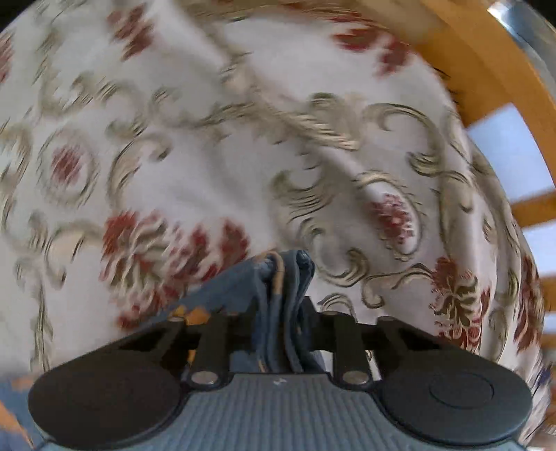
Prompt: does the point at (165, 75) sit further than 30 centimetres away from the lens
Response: No

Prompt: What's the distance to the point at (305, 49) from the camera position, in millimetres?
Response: It's 148 millimetres away.

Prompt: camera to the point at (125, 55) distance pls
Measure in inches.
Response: Around 7 inches.

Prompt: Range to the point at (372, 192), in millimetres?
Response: Depth: 184 millimetres.

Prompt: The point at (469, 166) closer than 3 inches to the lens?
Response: No

